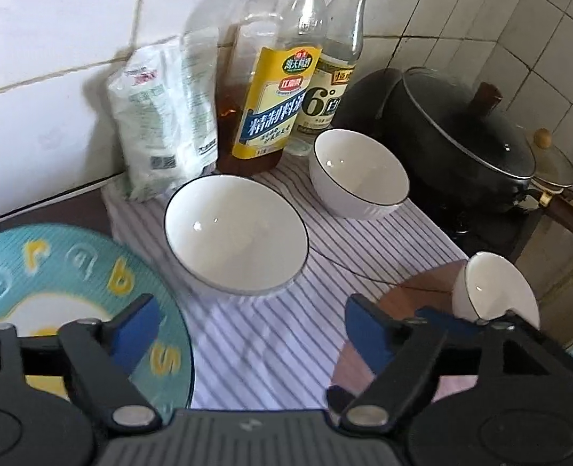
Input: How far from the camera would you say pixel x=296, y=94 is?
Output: Estimated at 387 mm.
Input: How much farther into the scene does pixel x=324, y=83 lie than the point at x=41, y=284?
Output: Close to 157 mm.
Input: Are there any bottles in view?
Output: Yes, there are bottles standing near the wall.
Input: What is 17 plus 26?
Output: 17 plus 26 is 43.
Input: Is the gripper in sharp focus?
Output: No, the dark gripper parts in the foreground look blurry.
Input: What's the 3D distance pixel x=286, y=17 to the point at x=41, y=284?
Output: roughly 314 mm
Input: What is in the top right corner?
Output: It is a dark cooking pot with a lid.
